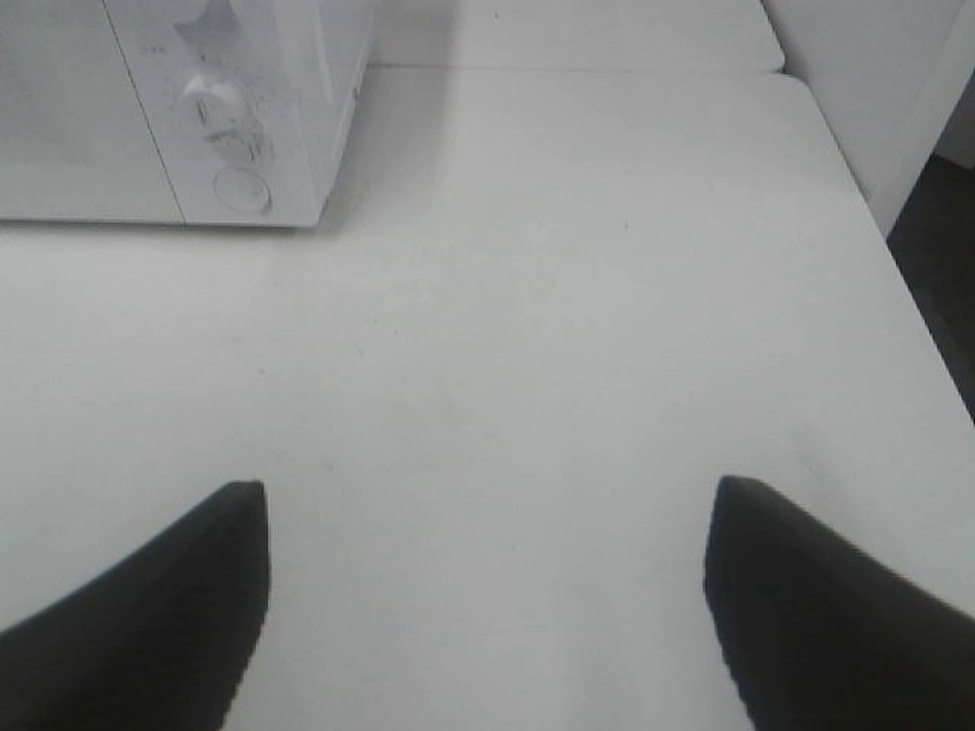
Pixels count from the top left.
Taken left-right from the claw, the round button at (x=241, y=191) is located 15.4 centimetres to the left.
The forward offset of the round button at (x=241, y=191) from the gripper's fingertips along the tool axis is 40.9 centimetres.
